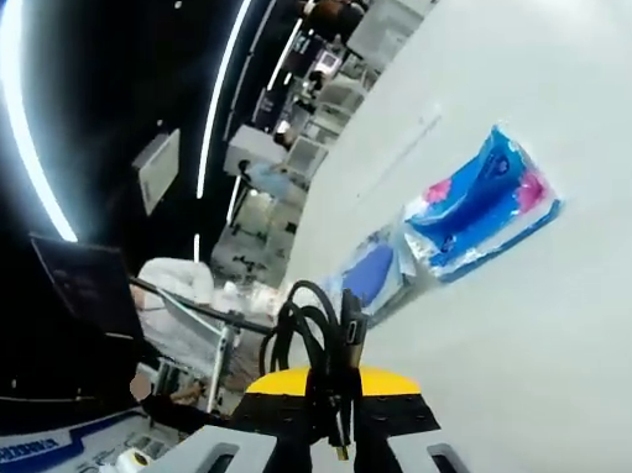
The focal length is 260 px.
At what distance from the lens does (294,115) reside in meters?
3.376

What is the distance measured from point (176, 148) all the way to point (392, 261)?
153.08 inches

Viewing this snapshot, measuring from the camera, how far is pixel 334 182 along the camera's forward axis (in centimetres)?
78.1

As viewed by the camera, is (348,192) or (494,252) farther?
(348,192)

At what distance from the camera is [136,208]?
3.138 m

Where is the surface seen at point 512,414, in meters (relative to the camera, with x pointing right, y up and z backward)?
(0.116, -0.105, -0.094)

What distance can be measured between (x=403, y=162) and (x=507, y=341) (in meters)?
0.318

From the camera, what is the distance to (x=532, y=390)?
9.1 centimetres

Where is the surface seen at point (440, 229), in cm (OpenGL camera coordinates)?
(11.1, 0.8, -21.5)

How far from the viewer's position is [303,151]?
118.46 inches

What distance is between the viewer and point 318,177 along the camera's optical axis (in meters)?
1.130

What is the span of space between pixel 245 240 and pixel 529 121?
5578mm

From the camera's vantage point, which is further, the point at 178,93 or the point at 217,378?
the point at 178,93

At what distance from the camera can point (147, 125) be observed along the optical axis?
265.9cm

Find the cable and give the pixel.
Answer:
(316, 339)

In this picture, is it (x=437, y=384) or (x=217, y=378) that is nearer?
(x=437, y=384)

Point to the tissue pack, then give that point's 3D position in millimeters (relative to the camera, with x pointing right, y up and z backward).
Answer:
[486, 203], at (137, 29, -178)

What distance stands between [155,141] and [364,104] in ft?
10.413

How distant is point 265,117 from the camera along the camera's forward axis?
350.9 centimetres
